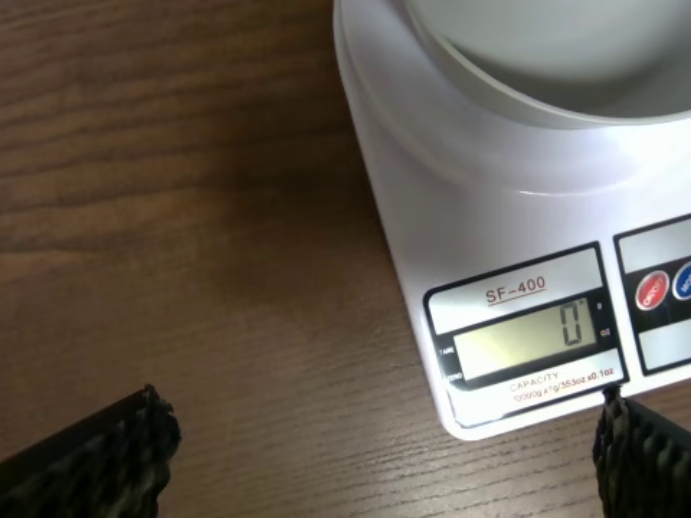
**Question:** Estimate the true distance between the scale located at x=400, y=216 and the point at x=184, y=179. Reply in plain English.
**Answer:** 9.2 cm

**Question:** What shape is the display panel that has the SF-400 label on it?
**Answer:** The display panel is roughly square with rounded corners.

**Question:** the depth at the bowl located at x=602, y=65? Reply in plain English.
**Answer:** 14.9 cm from the camera.

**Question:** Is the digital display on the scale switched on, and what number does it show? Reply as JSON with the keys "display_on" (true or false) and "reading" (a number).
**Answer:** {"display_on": true, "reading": 0}

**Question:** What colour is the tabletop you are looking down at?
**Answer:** The tabletop is brown.

